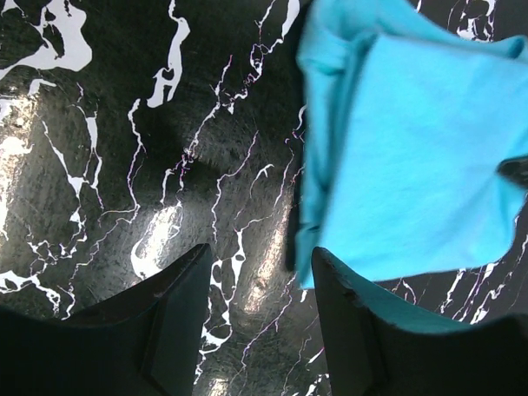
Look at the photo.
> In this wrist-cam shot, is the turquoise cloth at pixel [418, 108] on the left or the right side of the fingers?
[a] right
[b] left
[a]
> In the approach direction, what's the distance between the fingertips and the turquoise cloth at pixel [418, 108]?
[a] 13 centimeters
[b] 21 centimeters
[a]
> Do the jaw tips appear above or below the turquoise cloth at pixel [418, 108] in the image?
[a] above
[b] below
[b]
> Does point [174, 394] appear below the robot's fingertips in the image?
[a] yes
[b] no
[a]
